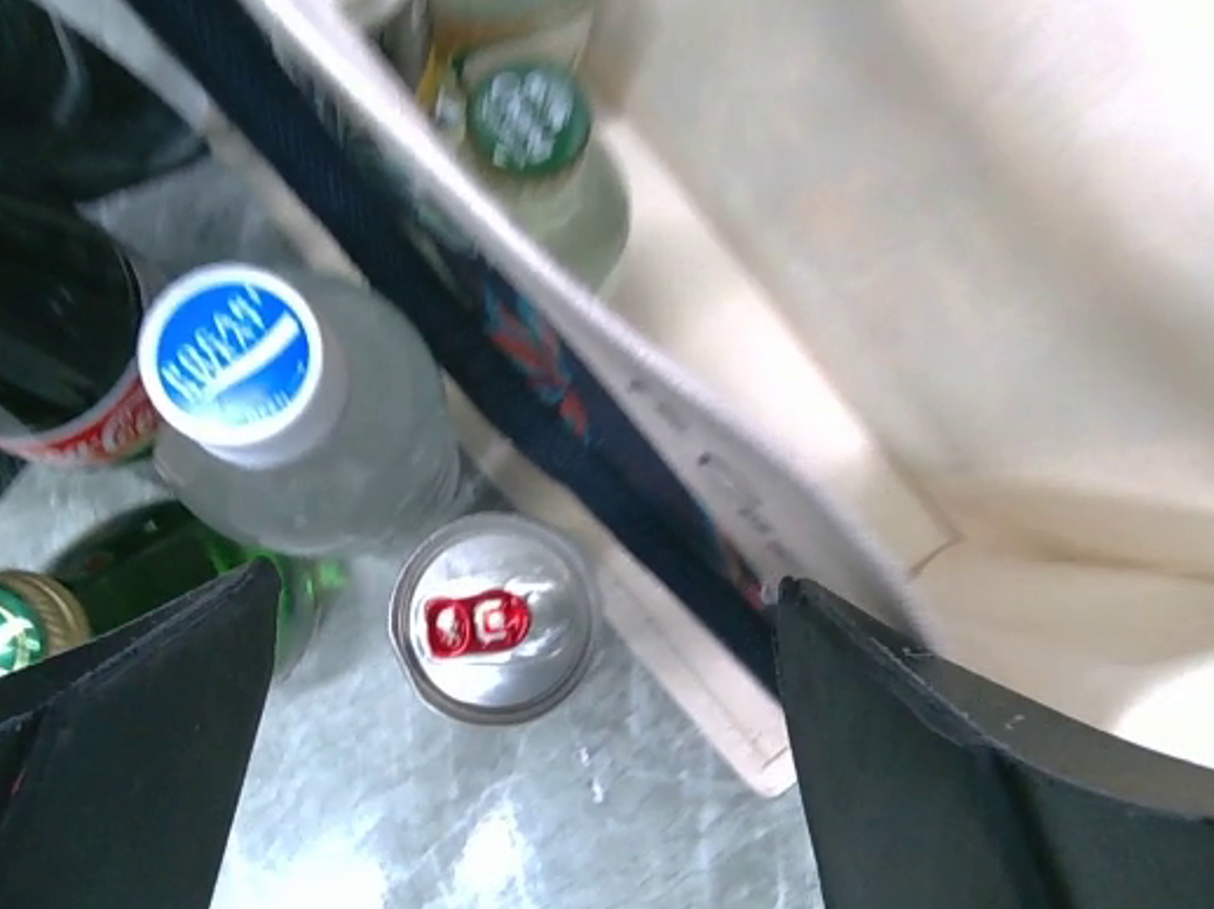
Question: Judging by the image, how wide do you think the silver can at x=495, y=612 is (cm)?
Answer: 5.0 cm

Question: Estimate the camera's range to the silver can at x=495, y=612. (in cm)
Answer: 22.0 cm

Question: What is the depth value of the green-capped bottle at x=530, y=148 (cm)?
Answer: 19.6 cm

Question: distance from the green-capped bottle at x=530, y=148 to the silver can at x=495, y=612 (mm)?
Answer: 106 mm

